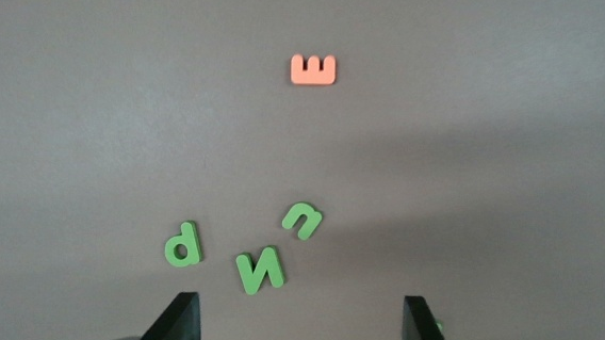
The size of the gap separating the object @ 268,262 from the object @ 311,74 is 121 mm.
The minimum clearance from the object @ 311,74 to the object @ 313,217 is 87 mm.
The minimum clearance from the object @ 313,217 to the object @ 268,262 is 16 mm.
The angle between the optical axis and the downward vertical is 5°.
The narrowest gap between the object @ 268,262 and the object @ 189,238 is 26 mm.
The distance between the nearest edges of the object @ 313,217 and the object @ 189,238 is 64 mm.
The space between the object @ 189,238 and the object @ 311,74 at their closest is 127 mm.
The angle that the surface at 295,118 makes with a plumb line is 90°.
